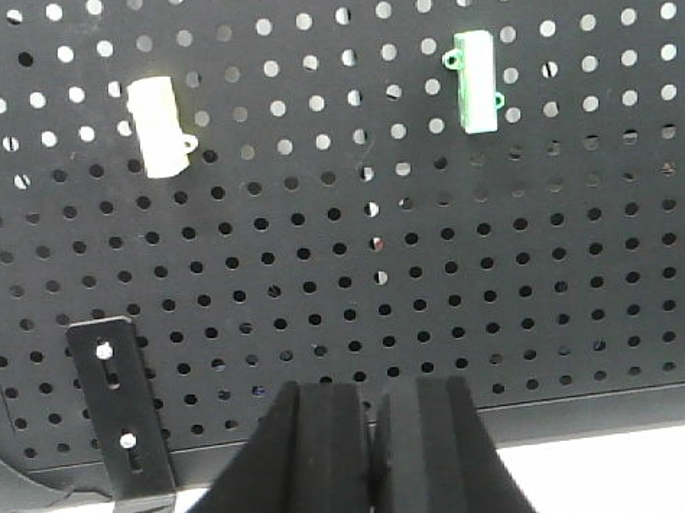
Input: Checking: how far is the spot at (201, 269) from my camera right now? Measure in m. Reply in plain English.
Output: Roughly 0.32 m from the viewpoint.
Input: The spot at (285, 424) vs the spot at (442, 294), which is nearer the lens? Reply in plain English.
Output: Closer: the spot at (285, 424)
Input: How far away from the viewer does the spot at (44, 165) sit? Measure in m. Reply in plain English.
Output: I'd estimate 0.30 m.
